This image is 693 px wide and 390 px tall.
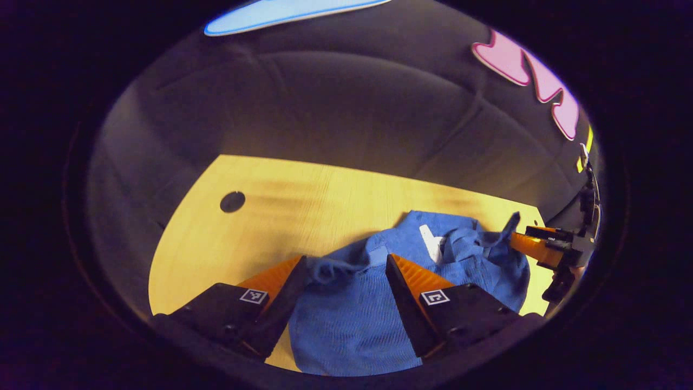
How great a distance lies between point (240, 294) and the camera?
6.7 cm

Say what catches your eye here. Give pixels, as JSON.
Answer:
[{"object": "small white label", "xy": [430, 244]}, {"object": "blue garment", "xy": [379, 292]}]

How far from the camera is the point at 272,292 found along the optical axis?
8.1 centimetres
